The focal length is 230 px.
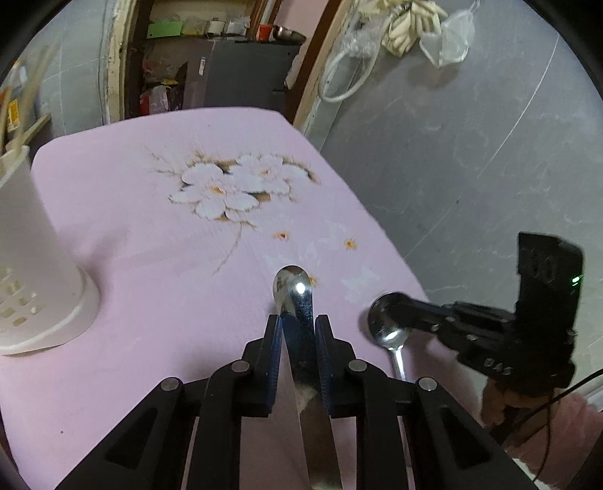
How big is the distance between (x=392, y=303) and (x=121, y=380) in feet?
0.679

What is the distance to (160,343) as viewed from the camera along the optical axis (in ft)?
0.437

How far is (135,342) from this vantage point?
0.127 metres

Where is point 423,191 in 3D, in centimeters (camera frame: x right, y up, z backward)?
(38.2, 21.7, -60.9)

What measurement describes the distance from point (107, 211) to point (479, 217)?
0.748 m

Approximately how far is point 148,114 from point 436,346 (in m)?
1.760

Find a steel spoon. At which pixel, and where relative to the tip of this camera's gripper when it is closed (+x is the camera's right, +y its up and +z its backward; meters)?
(296, 302), offset (-0.001, 0.014, 0.008)

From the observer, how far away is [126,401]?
0.330 ft

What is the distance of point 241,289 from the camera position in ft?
0.573

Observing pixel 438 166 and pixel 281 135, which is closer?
pixel 281 135

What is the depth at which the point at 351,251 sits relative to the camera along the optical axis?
23.4 cm

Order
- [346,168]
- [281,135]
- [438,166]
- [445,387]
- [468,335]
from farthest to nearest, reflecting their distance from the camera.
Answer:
[346,168], [438,166], [281,135], [445,387], [468,335]

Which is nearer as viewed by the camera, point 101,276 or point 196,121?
point 101,276

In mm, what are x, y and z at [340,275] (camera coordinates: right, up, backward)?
(39, -12, -210)

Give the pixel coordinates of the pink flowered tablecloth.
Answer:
(151,245)

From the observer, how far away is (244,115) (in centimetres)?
35.0

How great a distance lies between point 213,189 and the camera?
23.3 cm

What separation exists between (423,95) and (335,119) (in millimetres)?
415

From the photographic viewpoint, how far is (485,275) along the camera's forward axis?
0.490 metres

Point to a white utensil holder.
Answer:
(36, 264)
